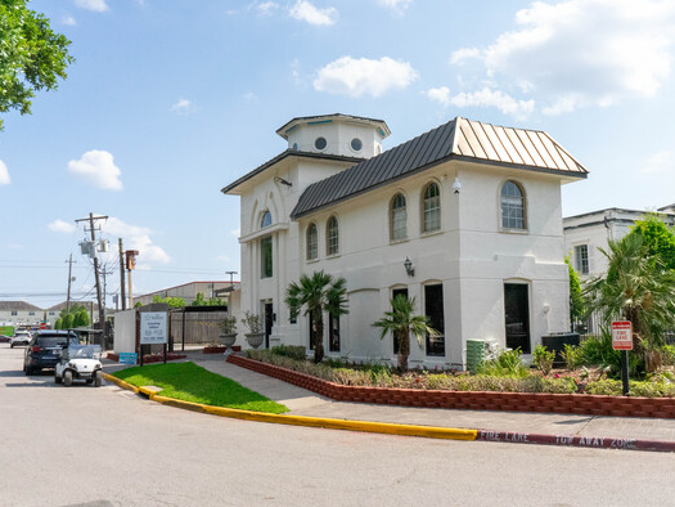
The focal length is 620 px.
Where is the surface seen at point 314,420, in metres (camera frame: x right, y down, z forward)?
(-0.44, 3.17, 11.87)

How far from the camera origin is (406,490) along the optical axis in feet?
21.8

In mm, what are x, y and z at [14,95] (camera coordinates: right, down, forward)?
(-6815, -3333, 13546)

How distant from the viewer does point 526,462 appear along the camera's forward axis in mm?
7942

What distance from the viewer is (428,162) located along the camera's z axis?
627 inches

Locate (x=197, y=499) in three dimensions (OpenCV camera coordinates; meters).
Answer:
(-1.44, 2.53, 6.47)

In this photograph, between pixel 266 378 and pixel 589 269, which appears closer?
pixel 266 378

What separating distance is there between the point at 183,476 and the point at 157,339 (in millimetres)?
17269

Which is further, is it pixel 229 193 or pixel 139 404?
pixel 229 193

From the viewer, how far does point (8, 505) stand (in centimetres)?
634

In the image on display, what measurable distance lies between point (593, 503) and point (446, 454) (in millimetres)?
2955

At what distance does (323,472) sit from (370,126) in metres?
20.5

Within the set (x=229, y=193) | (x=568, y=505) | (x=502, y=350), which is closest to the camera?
(x=568, y=505)

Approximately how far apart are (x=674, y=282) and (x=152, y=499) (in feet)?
36.4

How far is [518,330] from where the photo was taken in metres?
16.5

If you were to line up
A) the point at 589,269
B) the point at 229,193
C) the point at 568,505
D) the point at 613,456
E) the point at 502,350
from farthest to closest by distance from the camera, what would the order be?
the point at 589,269 → the point at 229,193 → the point at 502,350 → the point at 613,456 → the point at 568,505

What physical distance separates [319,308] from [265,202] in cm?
910

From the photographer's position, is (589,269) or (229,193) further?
(589,269)

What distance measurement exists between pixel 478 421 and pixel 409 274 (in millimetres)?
7158

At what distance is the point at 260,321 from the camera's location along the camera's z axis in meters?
26.9

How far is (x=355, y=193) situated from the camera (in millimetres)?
18990

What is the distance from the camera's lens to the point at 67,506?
627 cm

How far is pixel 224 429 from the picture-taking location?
38.4 ft
